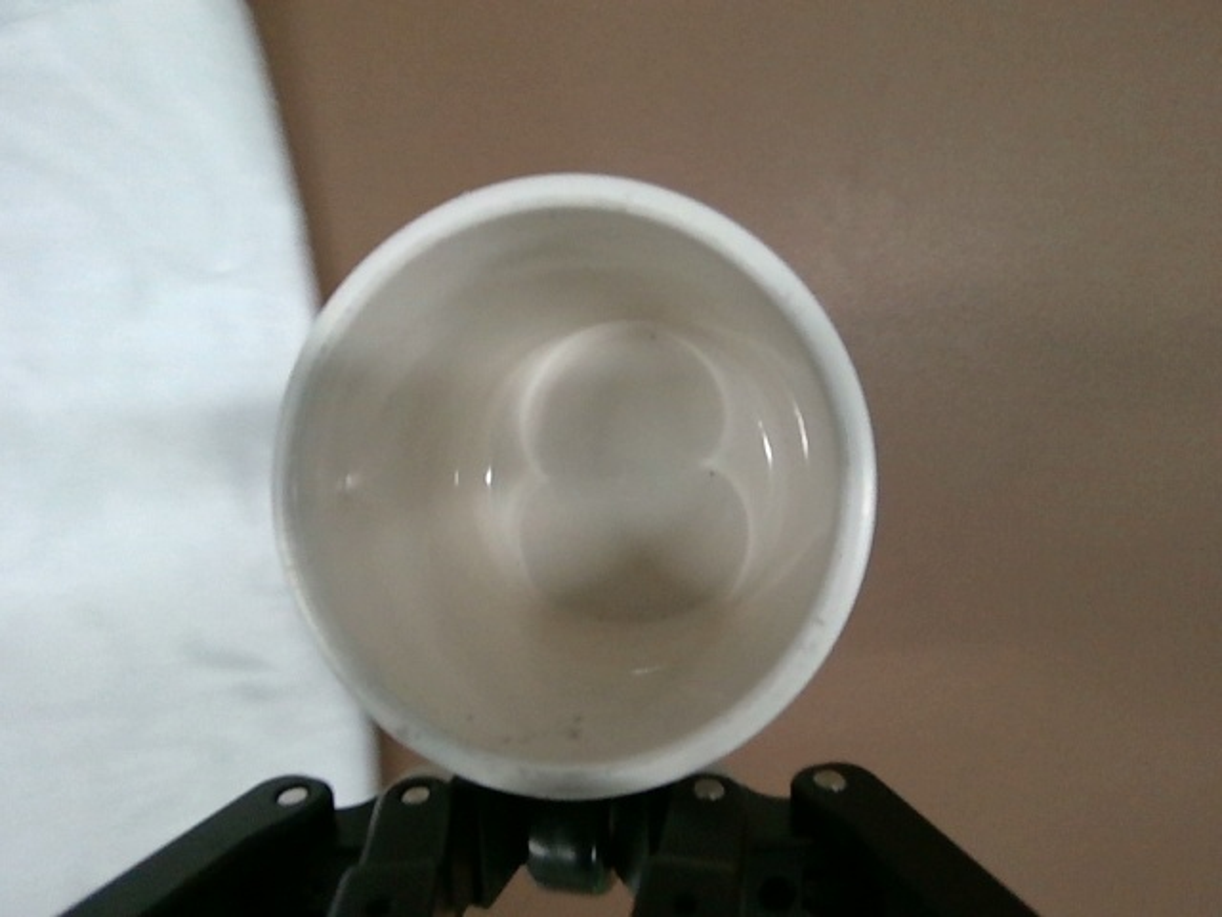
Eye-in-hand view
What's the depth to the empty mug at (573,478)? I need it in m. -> 0.212
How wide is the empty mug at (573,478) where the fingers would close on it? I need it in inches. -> 3.6
